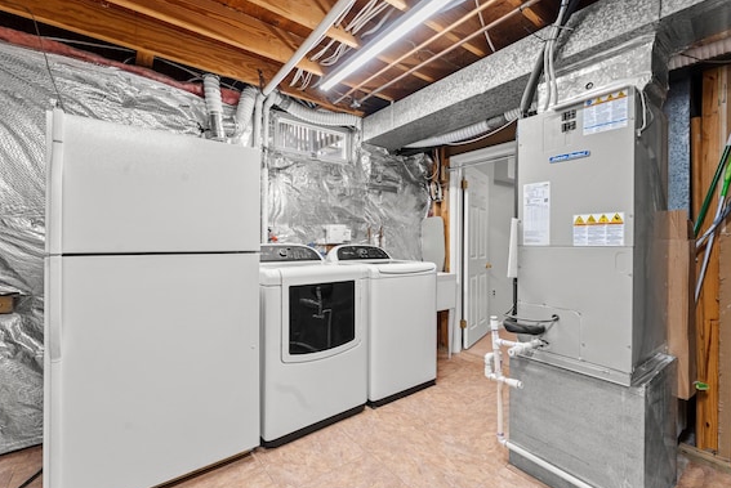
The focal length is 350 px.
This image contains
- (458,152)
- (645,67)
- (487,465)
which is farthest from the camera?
(458,152)

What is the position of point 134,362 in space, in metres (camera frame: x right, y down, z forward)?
(-1.09, 0.56, 1.67)

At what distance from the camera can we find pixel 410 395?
2.89 m

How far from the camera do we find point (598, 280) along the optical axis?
1635 millimetres

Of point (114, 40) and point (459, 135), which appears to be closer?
point (114, 40)

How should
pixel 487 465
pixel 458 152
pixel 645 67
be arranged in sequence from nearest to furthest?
pixel 645 67
pixel 487 465
pixel 458 152

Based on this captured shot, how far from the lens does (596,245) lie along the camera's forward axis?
1.64m

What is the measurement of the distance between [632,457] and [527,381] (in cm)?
50

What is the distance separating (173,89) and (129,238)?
148 centimetres

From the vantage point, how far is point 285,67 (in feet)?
7.95

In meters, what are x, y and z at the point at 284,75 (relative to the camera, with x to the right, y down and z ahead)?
(-0.58, -1.20, 2.50)

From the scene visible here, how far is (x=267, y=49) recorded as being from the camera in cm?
244

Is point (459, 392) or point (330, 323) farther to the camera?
point (459, 392)

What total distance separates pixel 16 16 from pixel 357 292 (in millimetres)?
2798

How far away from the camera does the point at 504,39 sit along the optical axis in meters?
2.43

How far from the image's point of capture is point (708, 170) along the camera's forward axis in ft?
6.84

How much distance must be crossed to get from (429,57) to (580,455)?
103 inches

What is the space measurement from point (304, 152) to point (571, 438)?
9.31 feet

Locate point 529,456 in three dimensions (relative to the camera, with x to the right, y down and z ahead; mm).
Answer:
(860, 1118, 1871)

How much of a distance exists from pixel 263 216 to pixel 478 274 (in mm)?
2654

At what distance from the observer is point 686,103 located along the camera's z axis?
211 centimetres

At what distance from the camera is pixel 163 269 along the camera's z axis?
1737 mm

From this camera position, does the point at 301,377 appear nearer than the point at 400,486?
No
